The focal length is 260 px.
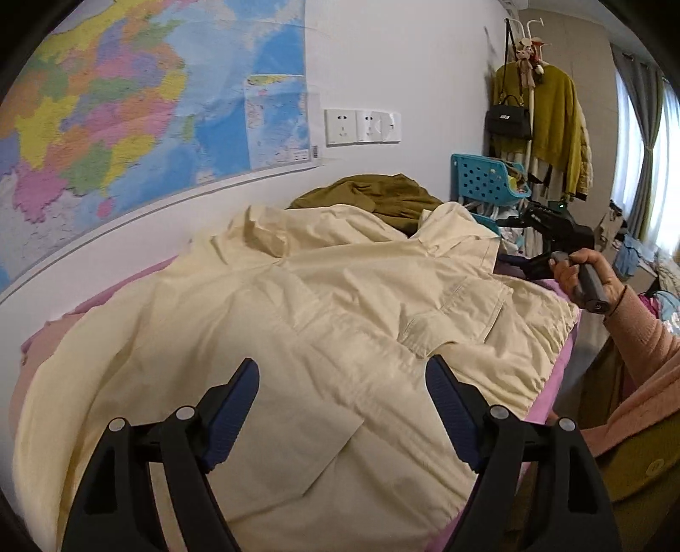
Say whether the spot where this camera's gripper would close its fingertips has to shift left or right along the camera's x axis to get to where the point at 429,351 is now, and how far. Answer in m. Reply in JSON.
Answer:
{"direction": "right", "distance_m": 0.088}

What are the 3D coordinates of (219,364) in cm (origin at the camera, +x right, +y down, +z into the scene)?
(-12.2, 7.7, 23.8)

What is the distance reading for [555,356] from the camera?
199 millimetres

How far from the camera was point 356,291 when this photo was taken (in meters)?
0.326

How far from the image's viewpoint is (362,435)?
0.174 m

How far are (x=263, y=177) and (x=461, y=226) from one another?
37.8 centimetres

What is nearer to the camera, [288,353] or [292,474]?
[292,474]

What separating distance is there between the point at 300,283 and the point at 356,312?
0.099 metres

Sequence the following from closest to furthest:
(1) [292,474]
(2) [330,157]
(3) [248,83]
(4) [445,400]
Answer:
1. (4) [445,400]
2. (1) [292,474]
3. (3) [248,83]
4. (2) [330,157]

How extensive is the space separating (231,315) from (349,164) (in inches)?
17.61

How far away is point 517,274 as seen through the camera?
35.0cm

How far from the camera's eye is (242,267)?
40.3 cm

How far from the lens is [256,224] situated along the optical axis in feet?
1.363

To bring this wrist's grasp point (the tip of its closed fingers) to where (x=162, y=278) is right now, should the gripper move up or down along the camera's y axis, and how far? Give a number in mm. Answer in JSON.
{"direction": "up", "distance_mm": 52}

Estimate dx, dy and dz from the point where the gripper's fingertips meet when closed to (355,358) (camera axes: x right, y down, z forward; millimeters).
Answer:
(15, 32, 118)

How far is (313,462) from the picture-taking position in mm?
150

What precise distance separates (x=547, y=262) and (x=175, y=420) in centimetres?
42.4

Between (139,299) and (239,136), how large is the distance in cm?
32.1

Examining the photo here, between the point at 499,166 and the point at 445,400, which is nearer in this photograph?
the point at 445,400

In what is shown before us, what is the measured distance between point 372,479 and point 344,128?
612 mm

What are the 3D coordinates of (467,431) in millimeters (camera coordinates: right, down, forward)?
(40, 44, 65)

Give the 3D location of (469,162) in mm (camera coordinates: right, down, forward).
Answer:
(468, -457, 776)

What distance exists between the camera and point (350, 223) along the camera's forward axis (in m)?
0.439

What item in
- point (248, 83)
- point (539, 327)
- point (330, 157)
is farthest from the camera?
point (330, 157)

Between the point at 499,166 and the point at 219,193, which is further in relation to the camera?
the point at 499,166

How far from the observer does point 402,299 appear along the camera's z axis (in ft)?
1.025

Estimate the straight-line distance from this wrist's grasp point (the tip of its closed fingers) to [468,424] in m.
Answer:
0.076
